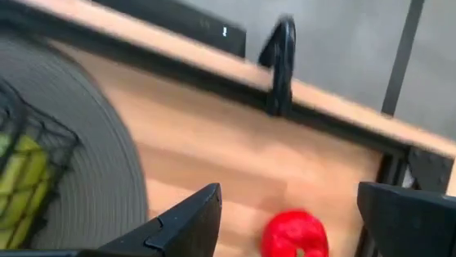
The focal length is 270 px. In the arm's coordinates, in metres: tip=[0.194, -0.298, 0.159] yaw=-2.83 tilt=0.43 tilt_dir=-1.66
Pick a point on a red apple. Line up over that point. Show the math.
Red apple: at (295, 245)
Where the gripper would land: (248, 170)
Gap right in the image ≈ 0.036 m
Gap up in the image ≈ -0.062 m
Image right, in the arm's axes = (cos(yaw), sin(yaw)) = (cos(-2.83), sin(-2.83)) = (-0.952, -0.307)
Image up, in the arm's axes = (-sin(yaw), cos(yaw)) = (0.307, -0.952)
Move = gap right · image right + gap up · image up = 0.036 · (-0.952, -0.307) + (-0.062) · (0.307, -0.952) = (-0.053, 0.048) m
Target = tip + move = (0.194, -0.298) + (-0.053, 0.048) = (0.141, -0.250) m
Length of the move = √((-0.053)² + 0.048²) = 0.072 m
Lined up already (within 0.02 m)? 0.072 ≥ 0.02, so no
